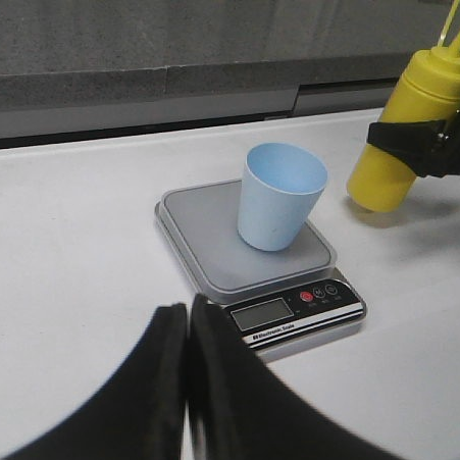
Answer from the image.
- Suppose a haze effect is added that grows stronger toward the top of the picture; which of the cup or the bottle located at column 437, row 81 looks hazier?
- The bottle
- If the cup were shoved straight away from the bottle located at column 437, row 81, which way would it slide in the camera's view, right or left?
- Left
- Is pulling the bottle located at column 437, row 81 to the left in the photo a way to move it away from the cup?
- No
